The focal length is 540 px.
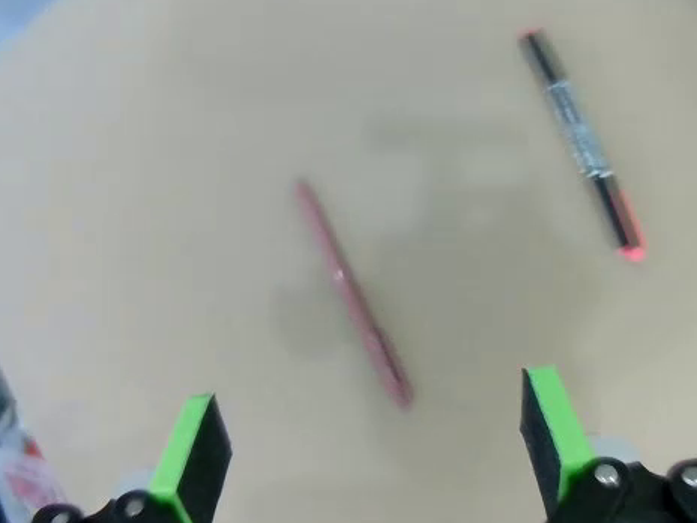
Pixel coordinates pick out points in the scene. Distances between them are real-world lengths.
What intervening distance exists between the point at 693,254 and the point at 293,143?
0.784ft

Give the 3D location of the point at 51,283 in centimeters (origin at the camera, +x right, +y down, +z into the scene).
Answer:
(-21.5, 1.7, 35.6)

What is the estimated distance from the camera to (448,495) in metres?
0.308

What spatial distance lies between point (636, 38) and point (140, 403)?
0.389 m

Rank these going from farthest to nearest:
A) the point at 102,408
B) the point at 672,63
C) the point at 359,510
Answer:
the point at 102,408 > the point at 359,510 > the point at 672,63

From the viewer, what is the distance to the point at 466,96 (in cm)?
28.5

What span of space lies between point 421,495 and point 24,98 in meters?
0.393

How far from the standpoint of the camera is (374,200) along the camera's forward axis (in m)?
0.301

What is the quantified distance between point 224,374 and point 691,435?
0.292 metres

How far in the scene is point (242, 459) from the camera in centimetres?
33.6

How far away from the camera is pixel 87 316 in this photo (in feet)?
1.152

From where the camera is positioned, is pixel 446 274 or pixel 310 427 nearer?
pixel 446 274

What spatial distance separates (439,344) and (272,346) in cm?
9.9

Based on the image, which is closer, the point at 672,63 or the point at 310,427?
the point at 672,63

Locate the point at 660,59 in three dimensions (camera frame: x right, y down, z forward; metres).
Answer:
(0.177, -0.114, 0.259)

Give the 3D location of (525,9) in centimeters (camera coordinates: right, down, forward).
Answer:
(9.9, -14.1, 27.3)

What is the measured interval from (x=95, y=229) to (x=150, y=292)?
0.061m

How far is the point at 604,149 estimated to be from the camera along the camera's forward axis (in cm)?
27.2

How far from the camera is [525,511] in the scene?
29.9 cm

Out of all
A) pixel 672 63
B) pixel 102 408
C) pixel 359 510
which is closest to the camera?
pixel 672 63

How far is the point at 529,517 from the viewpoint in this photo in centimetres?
29.8

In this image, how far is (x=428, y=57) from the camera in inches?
11.29

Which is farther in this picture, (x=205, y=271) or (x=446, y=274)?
(x=205, y=271)
